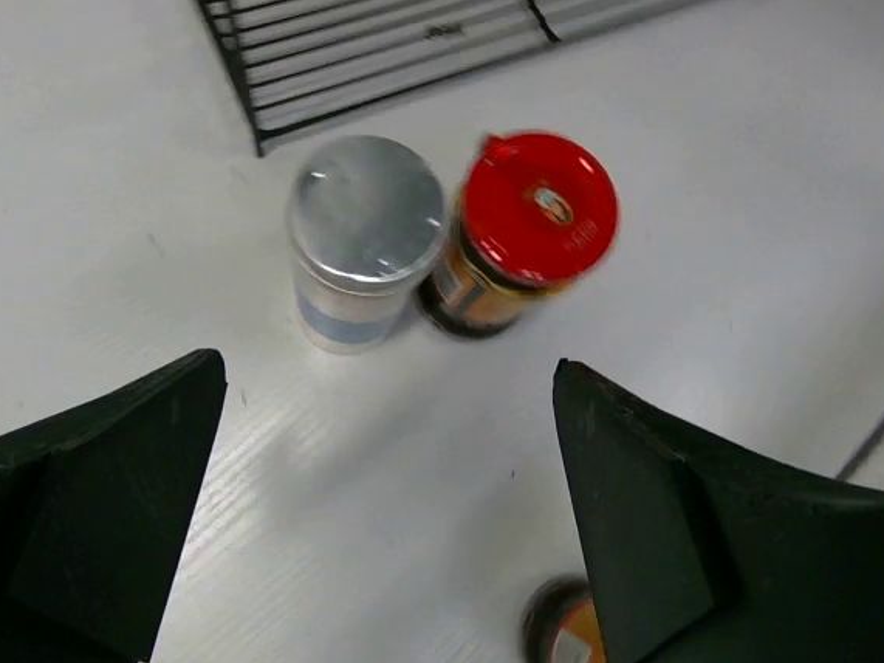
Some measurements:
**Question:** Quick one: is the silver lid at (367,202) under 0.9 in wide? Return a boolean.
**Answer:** False

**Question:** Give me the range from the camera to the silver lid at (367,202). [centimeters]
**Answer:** Approximately 21.6 cm.

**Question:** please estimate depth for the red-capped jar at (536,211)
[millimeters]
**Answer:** Approximately 242 mm.

